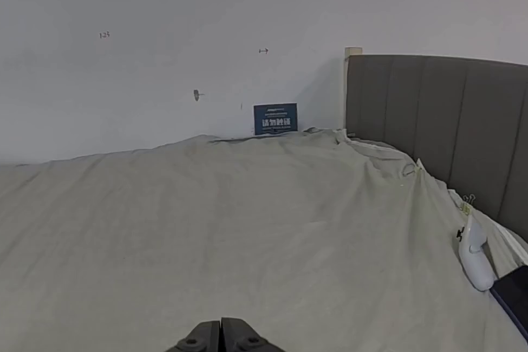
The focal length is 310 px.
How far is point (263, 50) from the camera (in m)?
1.105
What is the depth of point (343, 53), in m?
1.121
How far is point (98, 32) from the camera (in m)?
1.030
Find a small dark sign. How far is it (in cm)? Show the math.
Pixel: (271, 117)
Opposite edges: (254, 120), (296, 118)
Apparent span = √((296 − 254)² + (120 − 118)²) = 42 px
Actual span ≈ 17.5 cm
Distance = focal length × actual span / apparent span = 310 × 17.5 / 42 = 129.2 cm
